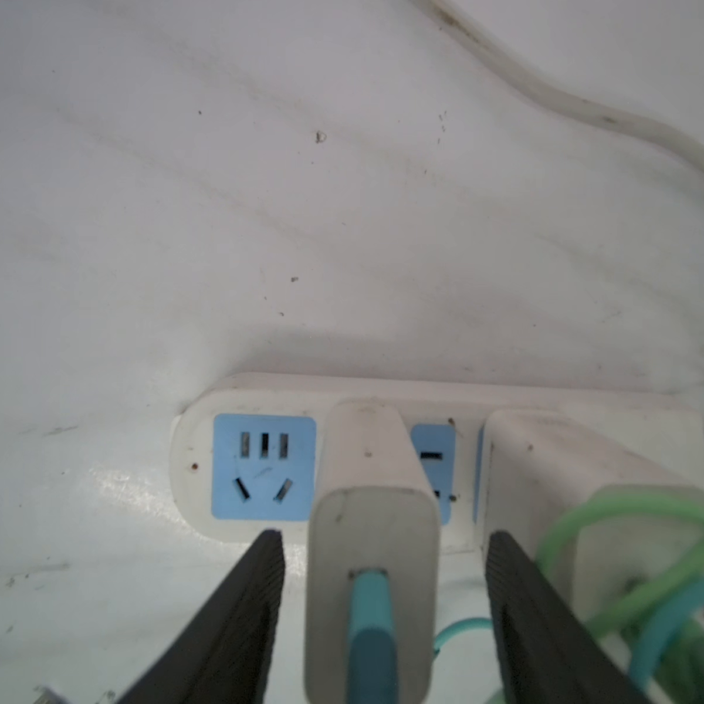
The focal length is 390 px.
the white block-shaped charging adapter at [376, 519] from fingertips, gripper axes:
left: 2 mm, up: 25 mm and back: 10 mm
